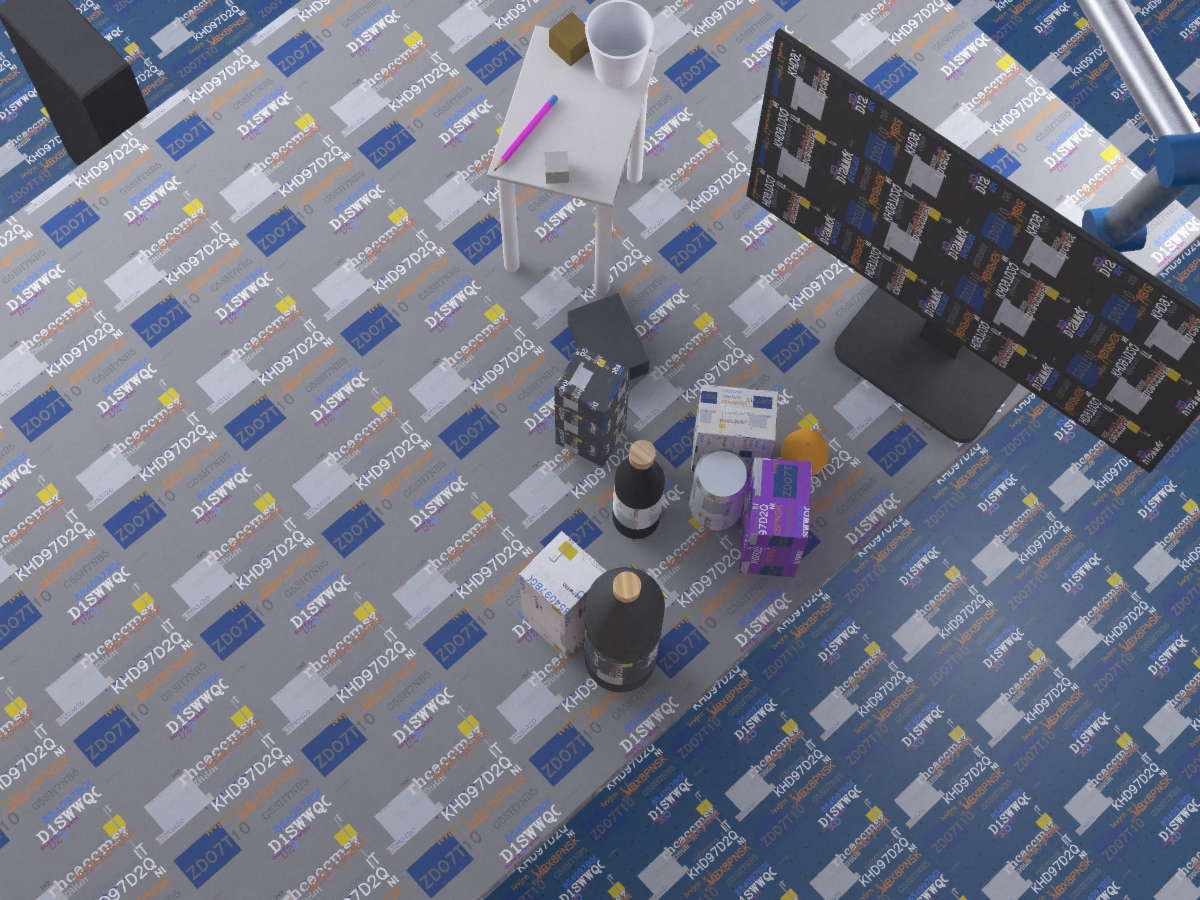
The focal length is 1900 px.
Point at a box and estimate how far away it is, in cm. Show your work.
Pixel: (735, 423)
Edge pixels: (694, 430), (774, 438)
Span in the image = √((774 - 694)² + (438 - 430)²) = 80 px
True span ≈ 9.5 cm
Depth = focal length × true span / span in the image = 1900 × 9.5 / 80 = 225.6 cm
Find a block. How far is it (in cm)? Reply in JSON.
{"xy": [556, 167], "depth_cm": 221.6}
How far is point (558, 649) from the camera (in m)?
2.315
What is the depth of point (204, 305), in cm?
248.1
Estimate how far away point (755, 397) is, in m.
2.273
